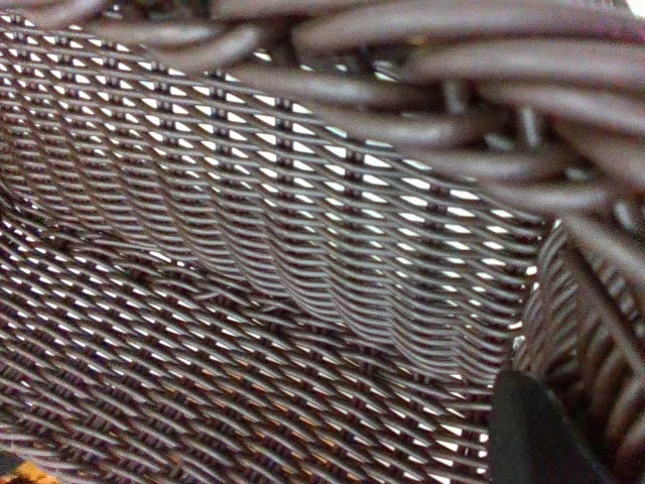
Along the camera's viewing axis, point (367,407) is 23.5 centimeters out.
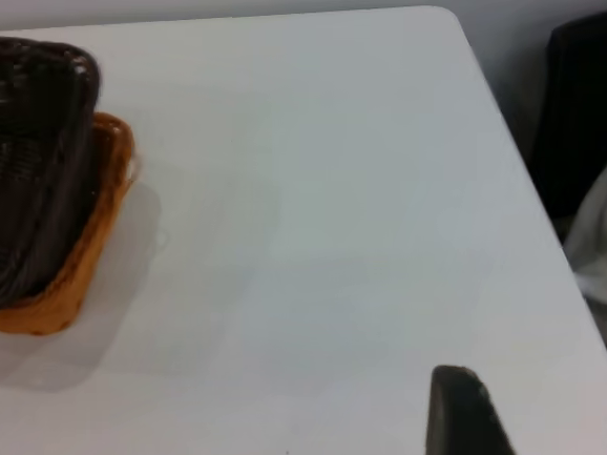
Along the camera's viewing axis, point (197,195) is 60.0 centimeters out.
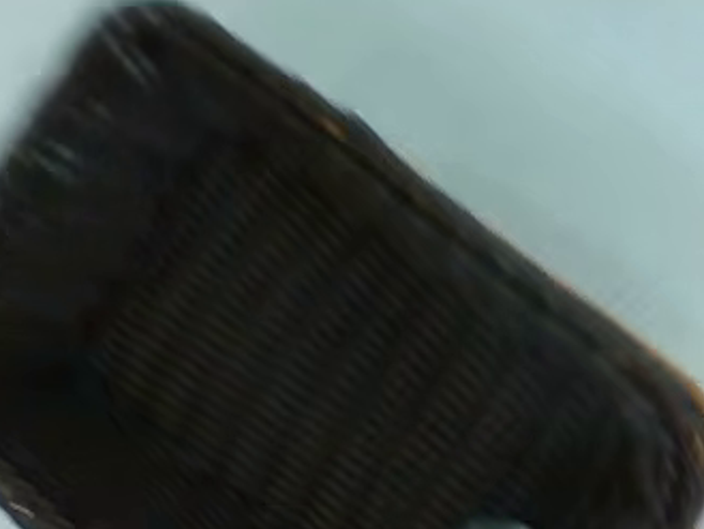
Along the camera's viewing axis, point (112,418) is 58.8 centimeters out.
